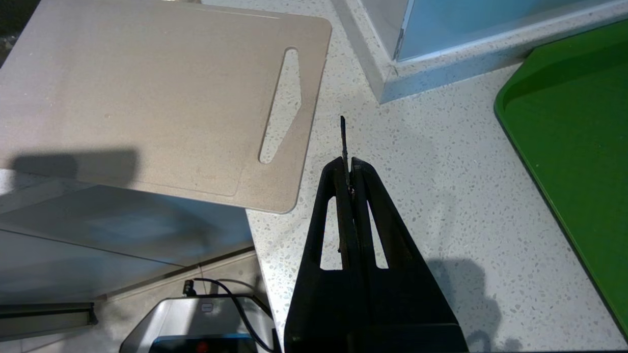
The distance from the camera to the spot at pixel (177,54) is 15.4 inches.
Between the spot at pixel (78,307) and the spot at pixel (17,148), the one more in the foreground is the spot at pixel (17,148).
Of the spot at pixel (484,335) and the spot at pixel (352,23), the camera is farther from the spot at pixel (352,23).
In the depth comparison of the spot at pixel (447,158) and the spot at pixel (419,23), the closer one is the spot at pixel (419,23).
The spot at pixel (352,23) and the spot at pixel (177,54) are 8.2 inches apart.
